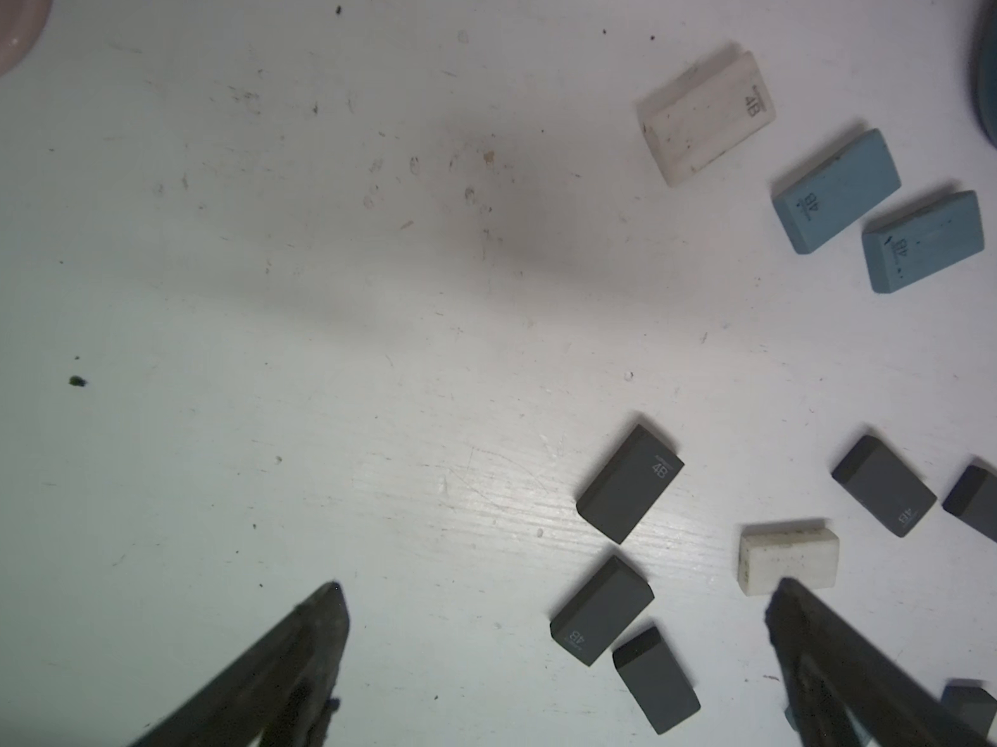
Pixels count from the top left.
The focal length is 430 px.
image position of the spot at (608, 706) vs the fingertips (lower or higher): lower
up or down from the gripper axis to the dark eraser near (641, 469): down
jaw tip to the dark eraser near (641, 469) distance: 3.6 inches
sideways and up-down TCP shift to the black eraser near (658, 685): 1.8 inches right; 5.2 inches down
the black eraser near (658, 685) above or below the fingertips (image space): below
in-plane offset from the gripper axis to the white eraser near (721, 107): 2.3 inches right; 3.8 inches up
